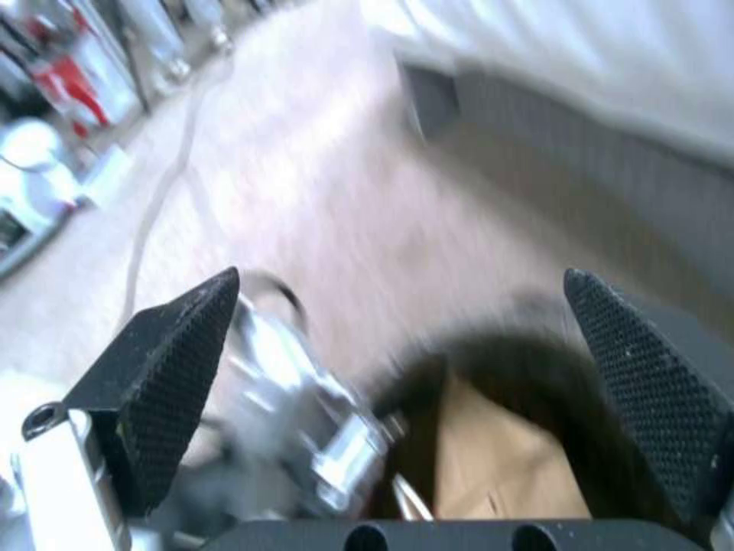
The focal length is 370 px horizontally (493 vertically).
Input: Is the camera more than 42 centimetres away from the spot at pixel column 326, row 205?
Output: yes
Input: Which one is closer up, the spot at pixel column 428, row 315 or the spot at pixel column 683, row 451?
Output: the spot at pixel column 683, row 451
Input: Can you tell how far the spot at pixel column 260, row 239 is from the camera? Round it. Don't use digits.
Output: ninety-five centimetres
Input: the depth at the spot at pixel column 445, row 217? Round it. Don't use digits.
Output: seventy-nine centimetres
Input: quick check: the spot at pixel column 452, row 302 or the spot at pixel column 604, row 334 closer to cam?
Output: the spot at pixel column 604, row 334
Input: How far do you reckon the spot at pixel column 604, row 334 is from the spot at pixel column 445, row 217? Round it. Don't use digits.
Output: sixty-nine centimetres
